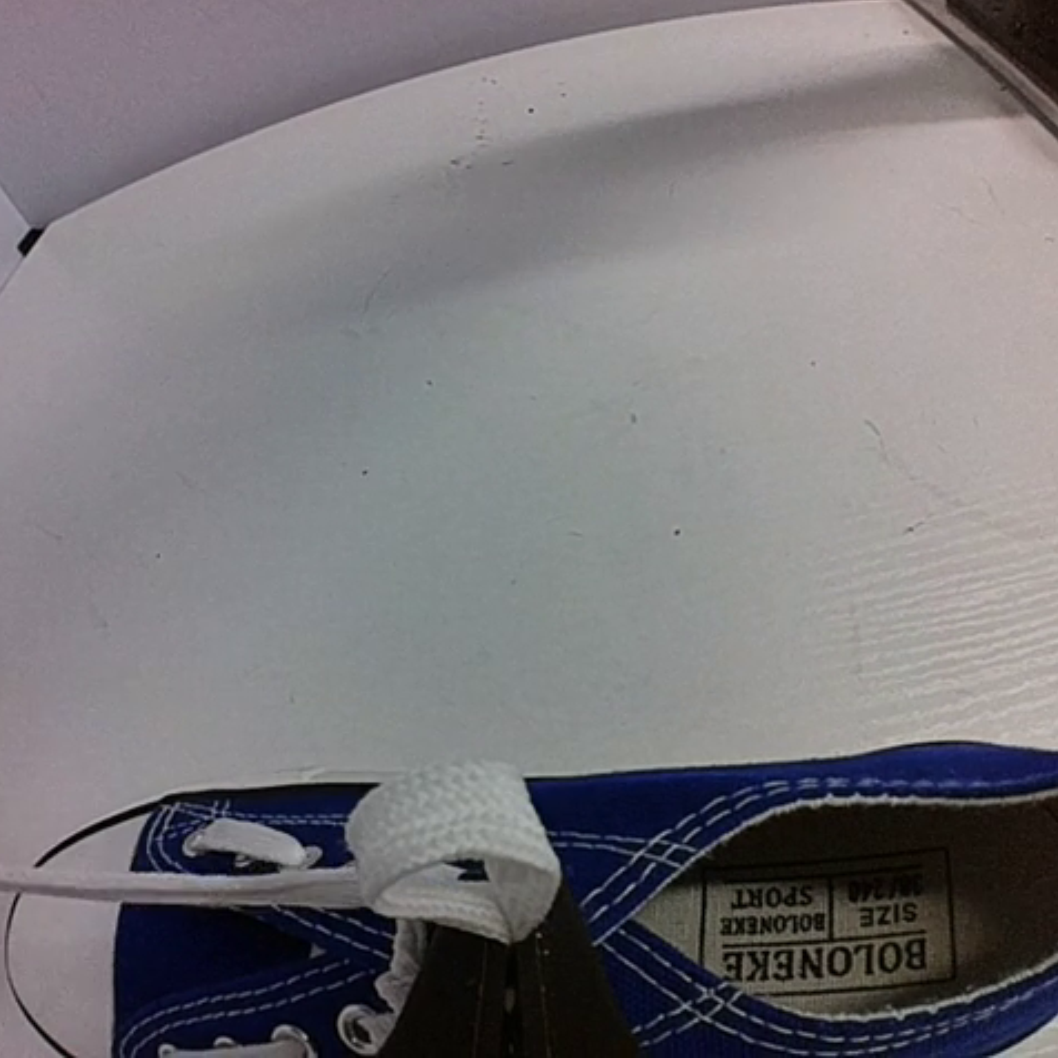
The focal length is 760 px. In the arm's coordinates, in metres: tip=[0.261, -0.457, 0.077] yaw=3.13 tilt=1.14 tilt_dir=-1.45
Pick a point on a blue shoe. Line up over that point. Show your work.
Blue shoe: pixel (910, 901)
Going straight down, the gripper lands at: (521, 893)
Error right in the picture ≈ 0.061 m
Error up in the picture ≈ -0.002 m
Picture right, in the arm's axes = (cos(yaw), sin(yaw)) = (cos(3.13), sin(3.13)) = (-1.000, 0.012)
Picture up, in the arm's axes = (-sin(yaw), cos(yaw)) = (-0.012, -1.000)
Move = error right × picture right + error up × picture up = 0.061 × (-1.000, 0.012) + (-0.002) × (-0.012, -1.000) = (-0.061, 0.003) m
Goal = tip + move = (0.261, -0.457) + (-0.061, 0.003) = (0.200, -0.454) m
Distance to move = √((-0.061)² + 0.003²) = 0.061 m
Lined up to begin with (within 0.02 m)? 0.061 ≥ 0.02, so no
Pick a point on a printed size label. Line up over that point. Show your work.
Printed size label: pixel (865, 923)
Going straight down, the gripper lands at: (521, 893)
Error right in the picture ≈ 0.052 m
Error up in the picture ≈ -0.004 m
Picture right, in the arm's axes = (cos(yaw), sin(yaw)) = (cos(3.13), sin(3.13)) = (-1.000, 0.012)
Picture up, in the arm's axes = (-sin(yaw), cos(yaw)) = (-0.012, -1.000)
Move = error right × picture right + error up × picture up = 0.052 × (-1.000, 0.012) + (-0.004) × (-0.012, -1.000) = (-0.052, 0.005) m
Goal = tip + move = (0.261, -0.457) + (-0.052, 0.005) = (0.209, -0.452) m
Distance to move = √((-0.052)² + 0.005²) = 0.052 m
Lined up to begin with (within 0.02 m)? 0.052 ≥ 0.02, so no
